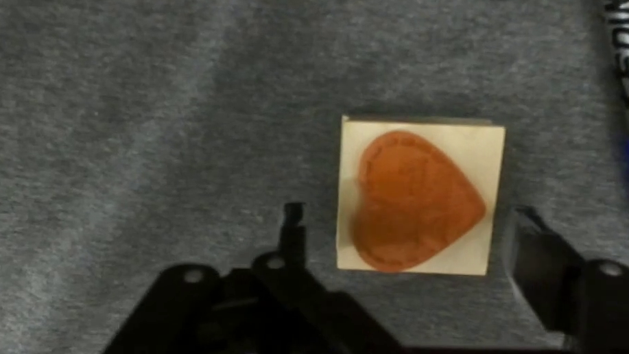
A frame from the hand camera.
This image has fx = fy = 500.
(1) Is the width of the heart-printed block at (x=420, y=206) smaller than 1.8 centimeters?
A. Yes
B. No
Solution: B.
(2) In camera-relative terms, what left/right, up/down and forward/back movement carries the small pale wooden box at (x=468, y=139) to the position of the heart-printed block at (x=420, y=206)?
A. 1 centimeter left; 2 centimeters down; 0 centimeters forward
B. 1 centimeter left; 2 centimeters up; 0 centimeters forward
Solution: A.
